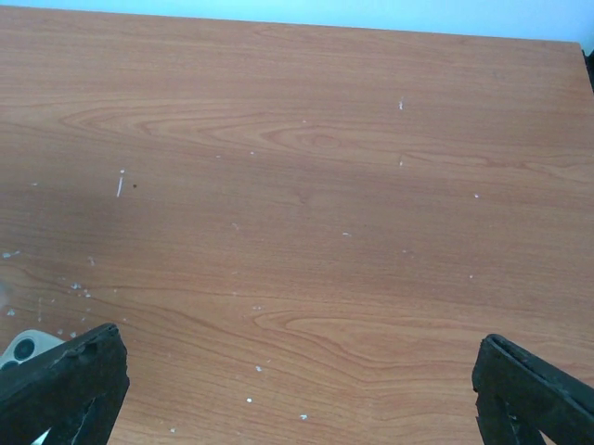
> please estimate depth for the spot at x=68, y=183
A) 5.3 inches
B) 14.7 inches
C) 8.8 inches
B
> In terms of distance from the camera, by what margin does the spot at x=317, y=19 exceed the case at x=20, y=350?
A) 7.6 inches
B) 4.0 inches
A
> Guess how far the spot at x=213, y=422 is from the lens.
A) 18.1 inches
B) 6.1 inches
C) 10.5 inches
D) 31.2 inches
C
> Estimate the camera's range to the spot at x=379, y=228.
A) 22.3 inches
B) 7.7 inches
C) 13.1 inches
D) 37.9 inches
C
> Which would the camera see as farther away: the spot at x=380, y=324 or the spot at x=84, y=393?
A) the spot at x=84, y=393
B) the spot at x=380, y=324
B
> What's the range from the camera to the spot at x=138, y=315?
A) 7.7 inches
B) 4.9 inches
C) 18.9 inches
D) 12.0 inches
D
